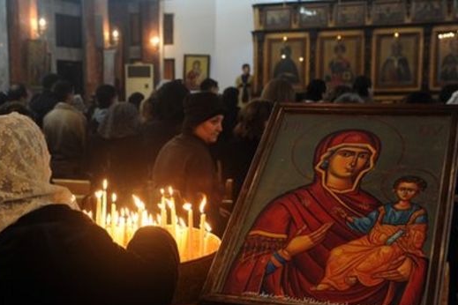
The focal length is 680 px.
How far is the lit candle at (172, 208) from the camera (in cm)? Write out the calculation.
Edge pixels: (169, 186), (174, 226)
Physical size ≈ 15.5 cm
Size in pixels = sqrt((174 - 169)^2 + (226 - 186)^2) = 40 px
Distance from the camera = focal length * physical size / size in pixels = 680 * 15.5 / 40 = 263.5 cm
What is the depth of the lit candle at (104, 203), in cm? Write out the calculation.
Edge pixels: (105, 179), (104, 223)
Physical size ≈ 17.9 cm
Size in pixels = sqrt((105 - 104)^2 + (223 - 179)^2) = 44 px
Distance from the camera = focal length * physical size / size in pixels = 680 * 17.9 / 44 = 276.6 cm
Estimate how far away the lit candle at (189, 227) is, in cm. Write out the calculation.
Edge pixels: (187, 202), (189, 258)
Physical size ≈ 21.0 cm
Size in pixels = sqrt((189 - 187)^2 + (258 - 202)^2) = 56 px
Distance from the camera = focal length * physical size / size in pixels = 680 * 21.0 / 56 = 255.0 cm
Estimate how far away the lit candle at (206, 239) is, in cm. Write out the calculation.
Edge pixels: (206, 222), (205, 254)
Physical size ≈ 12.3 cm
Size in pixels = sqrt((206 - 205)^2 + (254 - 222)^2) = 32 px
Distance from the camera = focal length * physical size / size in pixels = 680 * 12.3 / 32 = 261.4 cm
